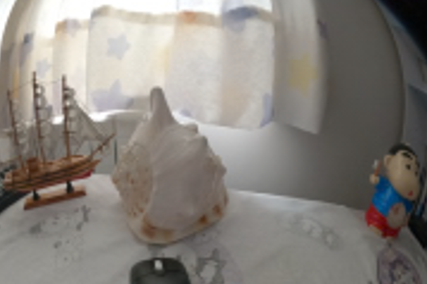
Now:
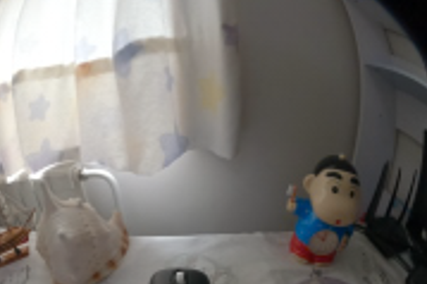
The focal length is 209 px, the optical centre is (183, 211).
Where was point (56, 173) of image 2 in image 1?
[124, 117]
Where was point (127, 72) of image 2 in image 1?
[240, 29]
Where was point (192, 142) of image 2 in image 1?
[276, 114]
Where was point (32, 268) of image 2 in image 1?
[92, 209]
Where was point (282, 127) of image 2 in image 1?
[349, 120]
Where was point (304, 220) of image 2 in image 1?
[381, 194]
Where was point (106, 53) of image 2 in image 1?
[212, 10]
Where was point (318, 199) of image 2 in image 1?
[396, 174]
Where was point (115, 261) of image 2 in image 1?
[220, 208]
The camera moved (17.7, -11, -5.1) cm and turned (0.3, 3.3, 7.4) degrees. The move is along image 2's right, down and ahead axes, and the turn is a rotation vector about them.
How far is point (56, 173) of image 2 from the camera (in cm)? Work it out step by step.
In image 1: (124, 117)
Lens distortion: too large to triangulate
Estimated depth ~ 56.0 cm
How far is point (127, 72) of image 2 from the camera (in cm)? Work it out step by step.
In image 1: (240, 29)
Lens distortion: too large to triangulate
Estimated depth ~ 36.7 cm
